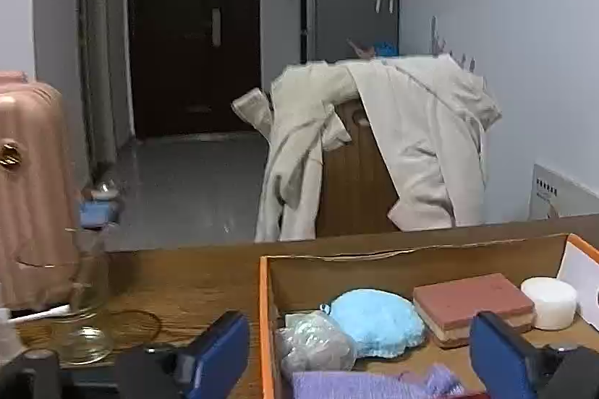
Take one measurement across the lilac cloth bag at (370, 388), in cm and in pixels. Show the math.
True size ≈ 12.4 cm
Endpoints: (293, 392), (462, 384)
Size in the image = sqrt((462 - 293)^2 + (392 - 384)^2) = 169 px
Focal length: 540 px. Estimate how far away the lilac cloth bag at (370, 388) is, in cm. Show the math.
Distance from the camera = focal length * true size / size in the image = 540 * 12.4 / 169 = 39.6 cm
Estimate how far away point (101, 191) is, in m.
2.851
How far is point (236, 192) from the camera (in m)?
3.267
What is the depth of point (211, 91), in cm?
462.9
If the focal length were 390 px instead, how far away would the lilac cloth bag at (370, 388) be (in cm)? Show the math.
Distance from the camera = focal length * true size / size in the image = 390 * 12.4 / 169 = 28.6 cm
